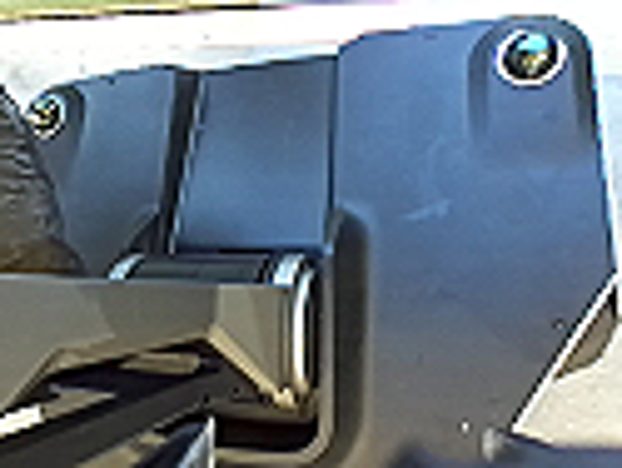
When pixel column 475, row 380 and pixel column 7, row 201 are compared by distance to the camera, the closer is pixel column 7, row 201.
Pixel column 440, row 176 has a depth from the camera of 42 cm.
The Euclidean distance from pixel column 221, row 141 to pixel column 291, row 256 measures 23 cm.
The distance from the camera to pixel column 291, row 256 comes out to 37 cm.
Comparing pixel column 519, row 166 with pixel column 221, row 141, the nearer to the camera is pixel column 519, row 166.
The distance of pixel column 7, row 201 from pixel column 475, row 380 is about 36 cm.
Relative to the camera, pixel column 315, row 331 sits at a depth of 38 cm.
